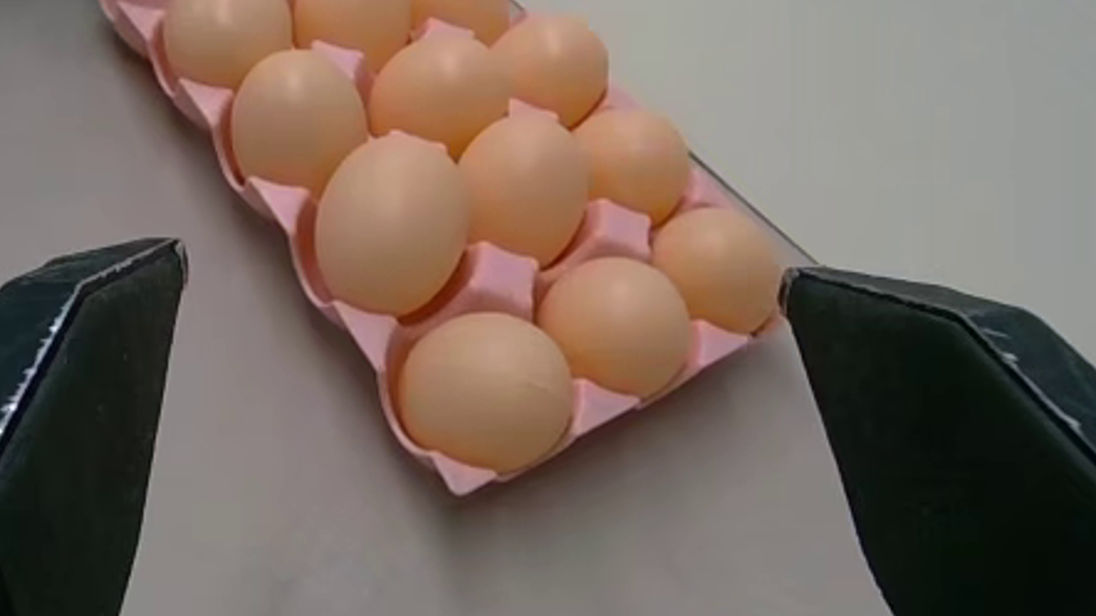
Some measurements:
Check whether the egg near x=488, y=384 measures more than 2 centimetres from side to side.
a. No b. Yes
b.
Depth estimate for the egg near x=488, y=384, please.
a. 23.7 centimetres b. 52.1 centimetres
a.
